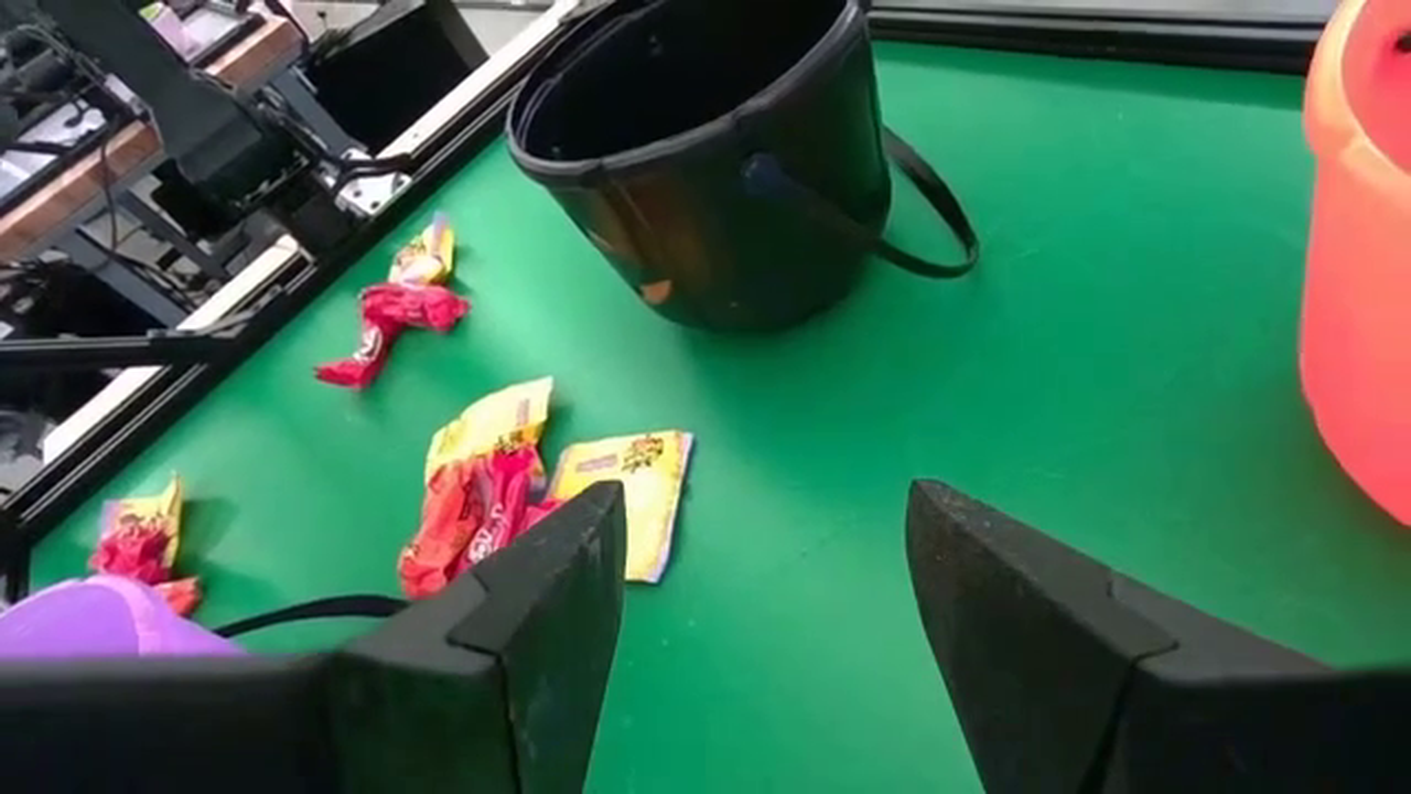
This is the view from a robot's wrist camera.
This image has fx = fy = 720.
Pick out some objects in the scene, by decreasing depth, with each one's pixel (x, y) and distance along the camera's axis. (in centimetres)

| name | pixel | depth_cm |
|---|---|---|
| yellow candy packet | [428, 259] | 55.4 |
| red candy wrapper | [413, 296] | 51.8 |
| yellow candy packet | [139, 537] | 46.6 |
| yellow candy packet | [516, 415] | 40.1 |
| red candy wrapper | [475, 508] | 36.0 |
| yellow candy packet | [651, 468] | 34.7 |
| black bucket | [726, 157] | 27.1 |
| purple bucket | [98, 616] | 26.7 |
| orange bucket | [1356, 296] | 17.6 |

